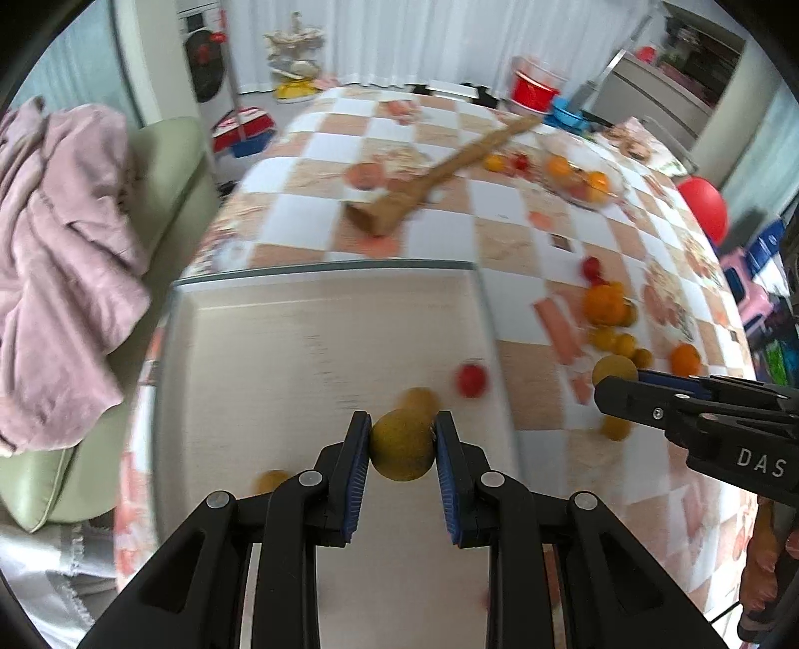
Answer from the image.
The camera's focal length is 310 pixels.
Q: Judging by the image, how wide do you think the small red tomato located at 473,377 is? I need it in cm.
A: 1.9 centimeters
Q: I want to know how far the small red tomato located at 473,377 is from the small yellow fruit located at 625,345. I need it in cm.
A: 15.3 centimeters
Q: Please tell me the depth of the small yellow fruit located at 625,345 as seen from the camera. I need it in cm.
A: 21.7 centimeters
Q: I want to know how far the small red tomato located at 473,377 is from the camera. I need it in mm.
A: 187 millimeters
